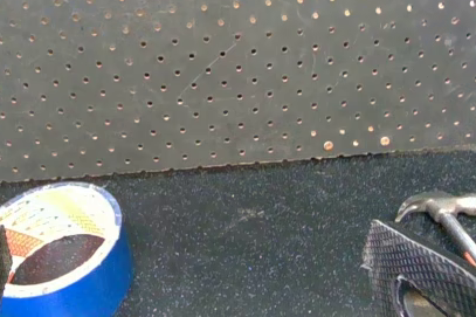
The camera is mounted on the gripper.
If x increases rightward in the image, is the image x of the hammer at <448, 218> minus the image x of the tape at <55, 246> positive or negative? Return JSON.
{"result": "positive"}
Which direction should a lid resting on the hammer at <448, 218> be shifted in the image to cover the tape at <55, 246> instead, right or left? Return JSON.
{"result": "left"}
